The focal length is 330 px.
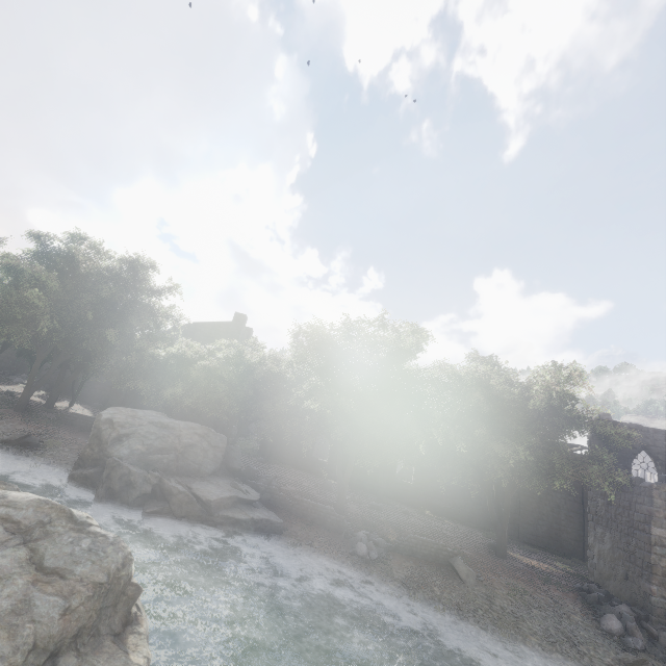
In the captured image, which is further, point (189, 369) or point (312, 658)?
point (189, 369)

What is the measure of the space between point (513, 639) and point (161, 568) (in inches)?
518

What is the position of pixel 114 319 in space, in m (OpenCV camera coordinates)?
(-14.68, -0.88, 22.42)

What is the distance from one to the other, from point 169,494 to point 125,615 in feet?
25.3

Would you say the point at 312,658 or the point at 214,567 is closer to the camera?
the point at 312,658

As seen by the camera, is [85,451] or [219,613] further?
[85,451]

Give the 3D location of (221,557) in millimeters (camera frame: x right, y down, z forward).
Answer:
(-4357, 8734, 12969)

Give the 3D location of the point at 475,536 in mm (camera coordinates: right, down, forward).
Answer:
(10038, 14376, 23531)

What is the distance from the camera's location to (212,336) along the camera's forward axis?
37562 mm

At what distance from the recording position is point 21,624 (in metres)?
5.59

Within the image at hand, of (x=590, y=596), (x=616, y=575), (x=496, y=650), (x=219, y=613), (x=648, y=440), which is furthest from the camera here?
(x=648, y=440)

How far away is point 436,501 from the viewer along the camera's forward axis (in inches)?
1170

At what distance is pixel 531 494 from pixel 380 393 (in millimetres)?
19699

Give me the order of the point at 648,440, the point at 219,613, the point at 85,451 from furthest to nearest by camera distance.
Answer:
the point at 648,440
the point at 85,451
the point at 219,613

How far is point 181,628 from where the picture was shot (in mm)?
9523

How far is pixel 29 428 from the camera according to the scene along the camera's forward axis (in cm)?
1847

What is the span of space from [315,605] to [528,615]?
942 cm

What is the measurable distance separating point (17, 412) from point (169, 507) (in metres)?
13.9

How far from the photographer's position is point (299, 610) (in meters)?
11.5

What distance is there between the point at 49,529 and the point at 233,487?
10643mm

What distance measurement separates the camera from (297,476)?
26.5 meters

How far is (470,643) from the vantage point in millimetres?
11695

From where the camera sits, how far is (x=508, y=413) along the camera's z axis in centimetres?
1862
